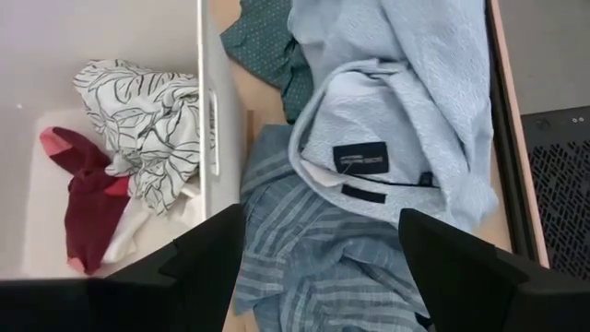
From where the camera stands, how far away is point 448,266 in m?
0.078

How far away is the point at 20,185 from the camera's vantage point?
17.45 inches

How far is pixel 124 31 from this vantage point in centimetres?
32.9

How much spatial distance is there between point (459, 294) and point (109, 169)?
16.51 inches

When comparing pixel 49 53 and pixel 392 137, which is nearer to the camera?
pixel 392 137

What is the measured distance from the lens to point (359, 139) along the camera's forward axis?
0.309m

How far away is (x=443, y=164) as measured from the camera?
0.888 ft

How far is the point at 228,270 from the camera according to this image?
0.087m

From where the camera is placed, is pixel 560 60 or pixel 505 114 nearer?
pixel 505 114

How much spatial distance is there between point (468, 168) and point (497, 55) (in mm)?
263

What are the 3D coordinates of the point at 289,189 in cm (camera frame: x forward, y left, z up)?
(34.5, 0.8, -2.4)

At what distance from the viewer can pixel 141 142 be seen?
1.069ft

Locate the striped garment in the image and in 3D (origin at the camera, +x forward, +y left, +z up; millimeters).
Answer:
[313, 258], at (345, -21, -104)

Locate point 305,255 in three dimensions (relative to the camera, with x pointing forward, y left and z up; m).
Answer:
(0.346, -0.011, -0.101)

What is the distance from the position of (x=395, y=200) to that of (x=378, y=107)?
97 mm

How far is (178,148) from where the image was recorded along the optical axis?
0.314 m

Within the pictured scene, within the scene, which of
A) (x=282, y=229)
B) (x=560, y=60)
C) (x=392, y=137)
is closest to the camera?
(x=392, y=137)

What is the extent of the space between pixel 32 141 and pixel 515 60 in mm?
1579
